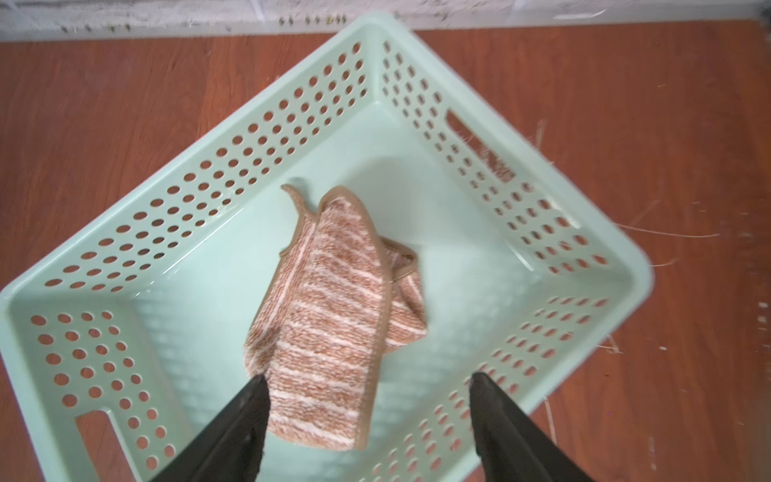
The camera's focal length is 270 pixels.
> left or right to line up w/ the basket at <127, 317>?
My answer: left.
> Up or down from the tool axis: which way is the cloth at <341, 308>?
Go down.
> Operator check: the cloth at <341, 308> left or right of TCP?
Should be left.
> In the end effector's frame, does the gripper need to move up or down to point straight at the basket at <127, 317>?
Move the gripper down.
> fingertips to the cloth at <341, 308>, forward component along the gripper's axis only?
I'd say 9.4 cm.
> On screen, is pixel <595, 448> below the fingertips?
Yes.
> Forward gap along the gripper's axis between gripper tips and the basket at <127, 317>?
12.8 cm forward.
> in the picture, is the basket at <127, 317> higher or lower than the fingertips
In the picture, the basket at <127, 317> appears higher than the fingertips.
